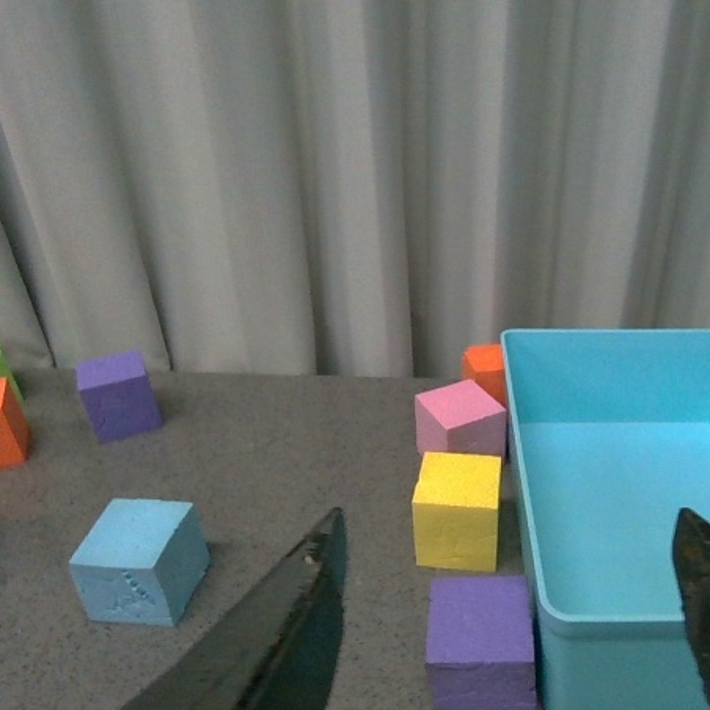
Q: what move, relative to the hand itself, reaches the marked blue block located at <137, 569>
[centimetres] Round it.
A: left 20; down 23; forward 20
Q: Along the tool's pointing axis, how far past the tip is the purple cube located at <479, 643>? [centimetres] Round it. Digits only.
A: 15
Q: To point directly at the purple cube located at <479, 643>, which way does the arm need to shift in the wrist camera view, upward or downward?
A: down
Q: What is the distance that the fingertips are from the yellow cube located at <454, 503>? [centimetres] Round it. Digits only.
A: 34
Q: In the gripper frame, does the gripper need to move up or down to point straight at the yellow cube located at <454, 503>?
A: down
